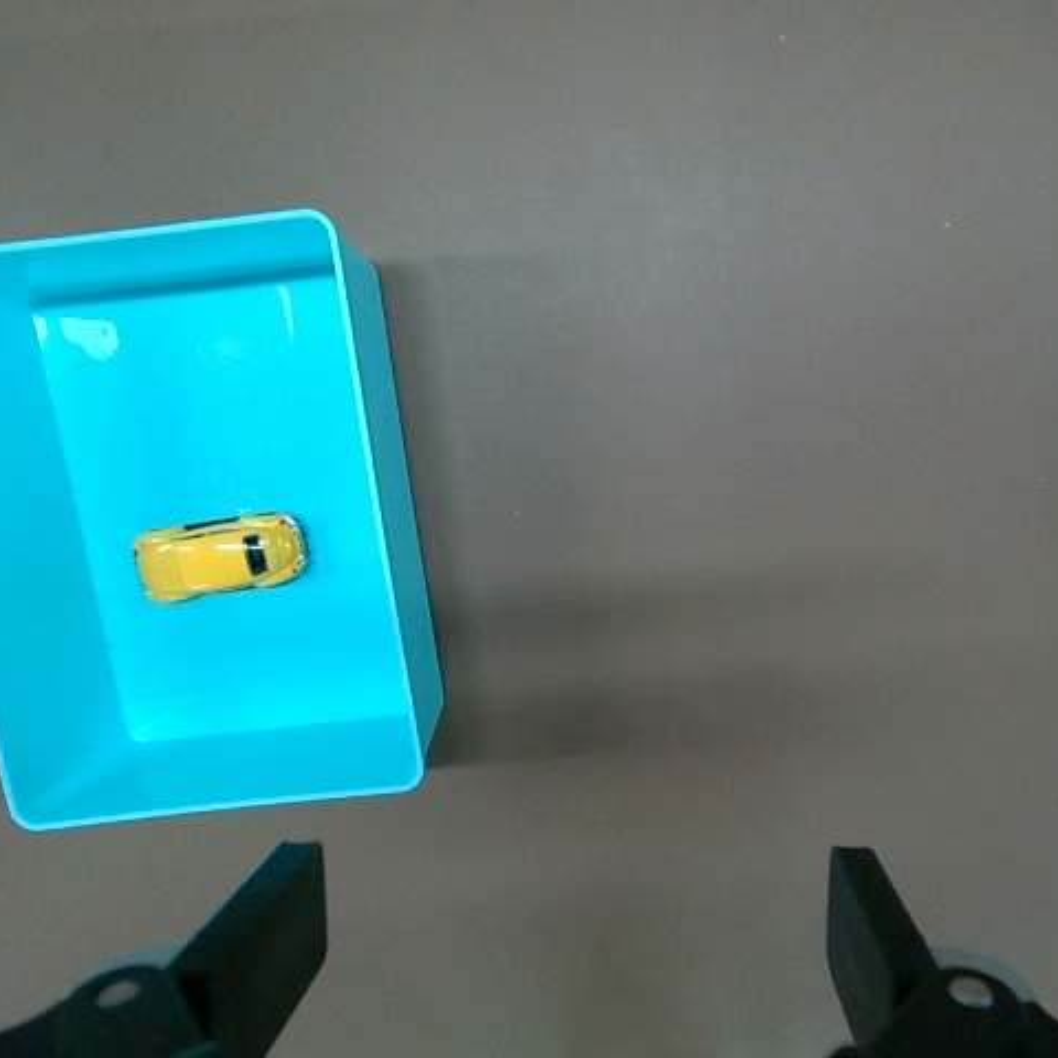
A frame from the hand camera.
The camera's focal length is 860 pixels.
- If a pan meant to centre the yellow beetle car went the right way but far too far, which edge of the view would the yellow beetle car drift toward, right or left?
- Right
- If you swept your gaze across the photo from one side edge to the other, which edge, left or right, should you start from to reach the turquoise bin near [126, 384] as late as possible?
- Right
